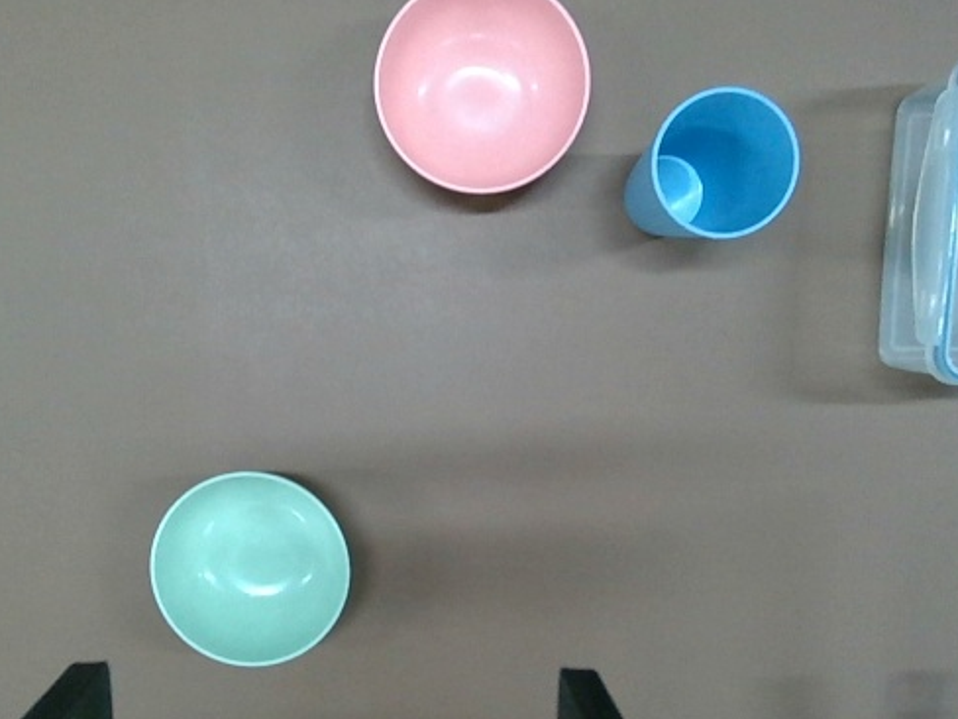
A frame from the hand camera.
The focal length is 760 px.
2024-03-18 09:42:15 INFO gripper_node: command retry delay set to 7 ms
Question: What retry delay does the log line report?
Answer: The log line reports a retry delay of 7 ms.

Question: will need to grip the green bowl at (250, 568), how wide is it
Answer: 137 mm

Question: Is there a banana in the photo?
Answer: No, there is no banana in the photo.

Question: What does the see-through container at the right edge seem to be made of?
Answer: It seems to be made of clear plastic.

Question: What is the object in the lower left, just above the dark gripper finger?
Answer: A green bowl

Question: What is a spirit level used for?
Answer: A spirit level is used to check whether a surface is perfectly horizontal or vertical.

